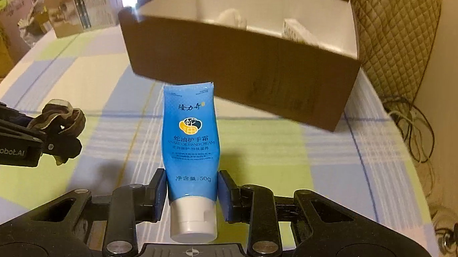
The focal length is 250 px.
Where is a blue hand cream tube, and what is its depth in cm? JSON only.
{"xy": [189, 137], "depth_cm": 16.0}
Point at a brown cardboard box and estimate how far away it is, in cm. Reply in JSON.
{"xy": [175, 41], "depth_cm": 33.5}
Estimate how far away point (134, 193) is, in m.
0.095
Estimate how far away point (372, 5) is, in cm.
51.6
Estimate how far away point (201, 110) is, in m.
0.178
